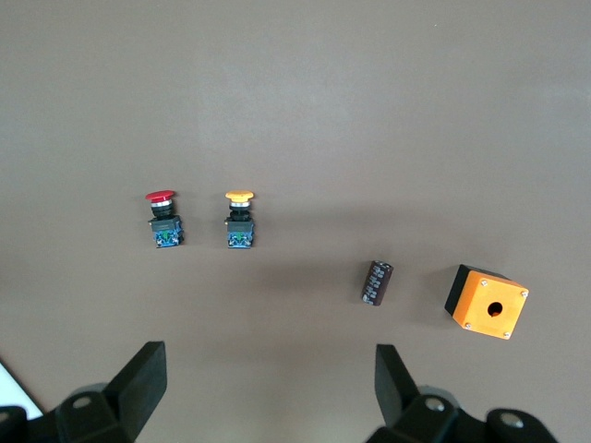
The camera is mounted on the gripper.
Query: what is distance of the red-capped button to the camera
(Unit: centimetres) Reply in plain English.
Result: Along the camera's viewing axis, the red-capped button is 49.8 cm out.
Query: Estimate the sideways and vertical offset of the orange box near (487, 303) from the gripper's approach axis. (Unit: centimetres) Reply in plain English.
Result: To center the orange box near (487, 303) on the tool axis, the gripper moves 27.4 cm to the right and 8.8 cm down.
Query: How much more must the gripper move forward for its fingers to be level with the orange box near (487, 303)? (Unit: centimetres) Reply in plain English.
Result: Only counting the approach direction, the orange box is forward of the fingertip plane by 31.4 cm.
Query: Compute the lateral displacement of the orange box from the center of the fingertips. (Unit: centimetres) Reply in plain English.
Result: The sideways correction needed to align the end effector with the orange box is 27.4 cm to the right.
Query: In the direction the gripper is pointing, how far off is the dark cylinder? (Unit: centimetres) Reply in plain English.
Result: The dark cylinder lies ahead of the gripper tips, along the gripper axis, by 34.8 cm.
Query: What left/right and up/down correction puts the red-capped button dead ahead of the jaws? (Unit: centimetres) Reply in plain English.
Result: The lateral and vertical move bringing the gripper in line with the red-capped button is 17.3 cm to the left and 2.3 cm up.
